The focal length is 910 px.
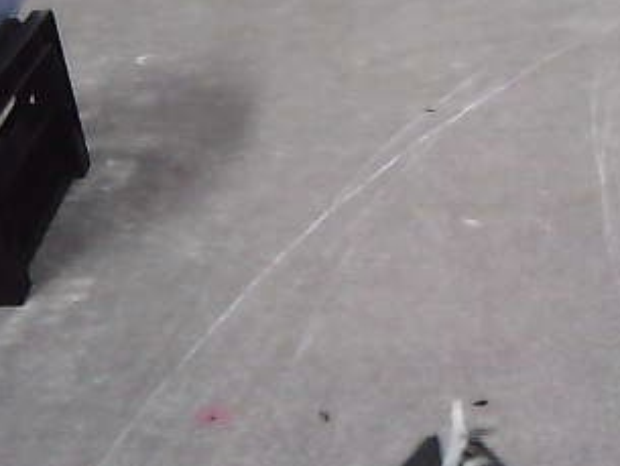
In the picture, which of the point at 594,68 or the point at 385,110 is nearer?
the point at 385,110

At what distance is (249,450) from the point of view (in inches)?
11.54

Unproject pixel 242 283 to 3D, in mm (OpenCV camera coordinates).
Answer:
(-26, 21, 375)

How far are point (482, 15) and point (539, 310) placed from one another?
0.349 meters

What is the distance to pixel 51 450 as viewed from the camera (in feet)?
0.989

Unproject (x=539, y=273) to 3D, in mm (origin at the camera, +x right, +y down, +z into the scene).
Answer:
(93, 16, 365)

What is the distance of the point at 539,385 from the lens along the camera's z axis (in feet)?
1.010

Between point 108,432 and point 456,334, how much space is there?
12.4cm

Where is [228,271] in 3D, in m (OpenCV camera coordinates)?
(-0.033, 0.016, 0.384)

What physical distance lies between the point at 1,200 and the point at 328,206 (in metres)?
0.135

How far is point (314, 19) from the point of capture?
64.5 cm

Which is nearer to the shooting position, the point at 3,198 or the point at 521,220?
the point at 3,198

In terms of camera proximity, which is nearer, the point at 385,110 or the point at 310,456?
the point at 310,456

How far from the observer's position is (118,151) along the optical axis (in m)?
0.484

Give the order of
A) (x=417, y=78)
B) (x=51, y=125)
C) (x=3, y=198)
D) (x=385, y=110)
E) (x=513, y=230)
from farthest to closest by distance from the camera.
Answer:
1. (x=417, y=78)
2. (x=385, y=110)
3. (x=51, y=125)
4. (x=513, y=230)
5. (x=3, y=198)

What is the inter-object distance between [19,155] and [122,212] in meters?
0.057

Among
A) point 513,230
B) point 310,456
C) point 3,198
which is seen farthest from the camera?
point 513,230

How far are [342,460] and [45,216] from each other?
0.646 feet

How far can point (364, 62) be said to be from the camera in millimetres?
573

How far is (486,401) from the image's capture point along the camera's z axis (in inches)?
11.94

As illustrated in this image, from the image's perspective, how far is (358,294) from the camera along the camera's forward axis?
0.362 metres

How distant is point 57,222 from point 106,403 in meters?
0.131

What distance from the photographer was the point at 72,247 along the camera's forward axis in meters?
0.408
